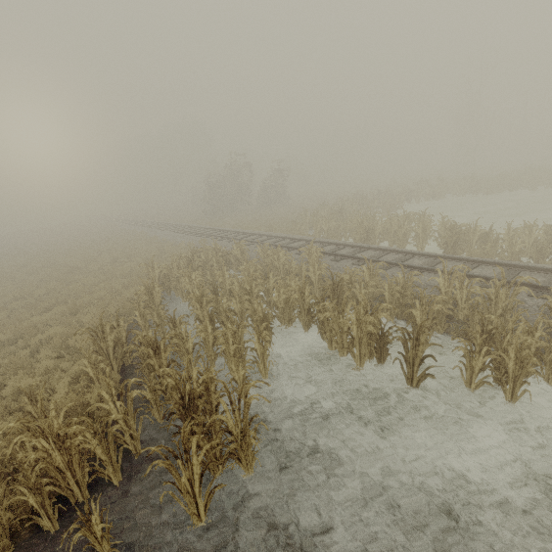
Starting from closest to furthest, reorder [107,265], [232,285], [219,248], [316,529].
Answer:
1. [316,529]
2. [232,285]
3. [219,248]
4. [107,265]

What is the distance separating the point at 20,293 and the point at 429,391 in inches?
792

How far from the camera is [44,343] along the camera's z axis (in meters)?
11.0

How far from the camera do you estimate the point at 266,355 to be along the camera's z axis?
25.3 ft

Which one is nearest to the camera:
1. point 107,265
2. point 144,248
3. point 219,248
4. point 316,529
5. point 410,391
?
point 316,529

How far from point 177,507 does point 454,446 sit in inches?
195

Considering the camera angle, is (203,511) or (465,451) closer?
(203,511)

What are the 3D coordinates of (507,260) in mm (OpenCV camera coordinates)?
(8925, -568, 12362)

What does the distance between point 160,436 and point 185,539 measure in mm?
2338

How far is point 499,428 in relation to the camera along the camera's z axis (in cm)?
596

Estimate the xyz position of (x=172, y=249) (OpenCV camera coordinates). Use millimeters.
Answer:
(-7548, -1936, 22688)

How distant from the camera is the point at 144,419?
23.2 feet

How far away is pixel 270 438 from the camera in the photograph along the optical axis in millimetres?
6214

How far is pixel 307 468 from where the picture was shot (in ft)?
18.1

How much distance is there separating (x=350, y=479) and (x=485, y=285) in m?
7.53

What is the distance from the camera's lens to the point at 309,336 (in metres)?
9.91

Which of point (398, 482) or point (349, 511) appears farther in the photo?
point (398, 482)

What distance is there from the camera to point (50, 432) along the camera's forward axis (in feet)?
15.9

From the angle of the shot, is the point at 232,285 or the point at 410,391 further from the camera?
the point at 232,285
